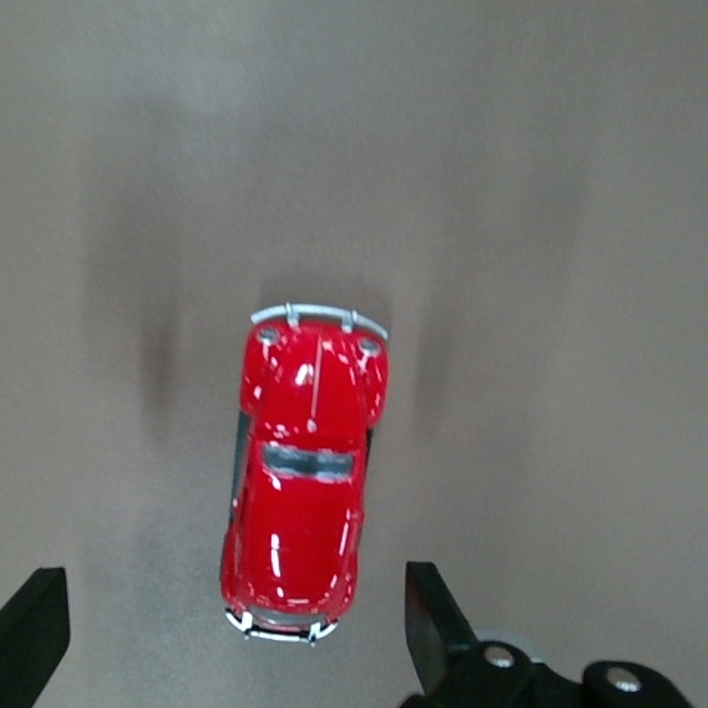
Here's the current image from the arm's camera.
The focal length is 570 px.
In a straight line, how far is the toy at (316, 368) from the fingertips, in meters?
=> 0.065 m
